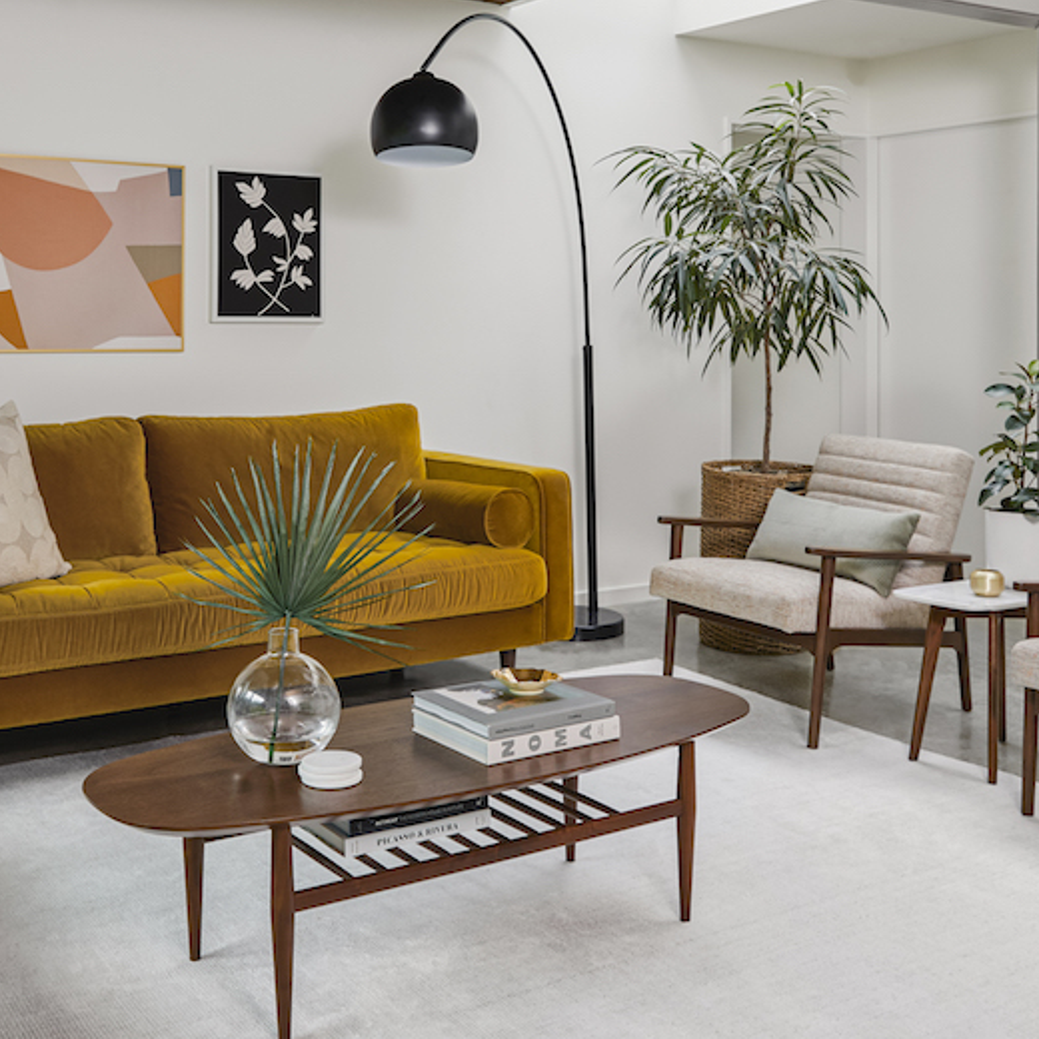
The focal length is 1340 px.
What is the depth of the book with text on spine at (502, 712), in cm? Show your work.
Opposite edges: (414, 707), (615, 707)
Physical span ≈ 38.1 cm
Span in pixels = 615 - 414 = 201 px
Depth = focal length * physical span / span in pixels = 1340 * 38.1 / 201 = 254.0 cm
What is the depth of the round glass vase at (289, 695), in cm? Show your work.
Opposite edges: (280, 626), (280, 765)
Physical span ≈ 24.7 cm
Span in pixels = 765 - 626 = 139 px
Depth = focal length * physical span / span in pixels = 1340 * 24.7 / 139 = 238.1 cm
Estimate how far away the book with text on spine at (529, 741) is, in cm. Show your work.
Opposite edges: (413, 729), (619, 737)
Physical span ≈ 38.3 cm
Span in pixels = sqrt((619 - 413)^2 + (737 - 729)^2) = 206 px
Depth = focal length * physical span / span in pixels = 1340 * 38.3 / 206 = 249.1 cm
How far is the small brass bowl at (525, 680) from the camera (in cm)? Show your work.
Opposite edges: (492, 676), (559, 679)
Physical span ≈ 13.2 cm
Span in pixels = sqrt((559 - 492)^2 + (679 - 676)^2) = 67 px
Depth = focal length * physical span / span in pixels = 1340 * 13.2 / 67 = 264.0 cm
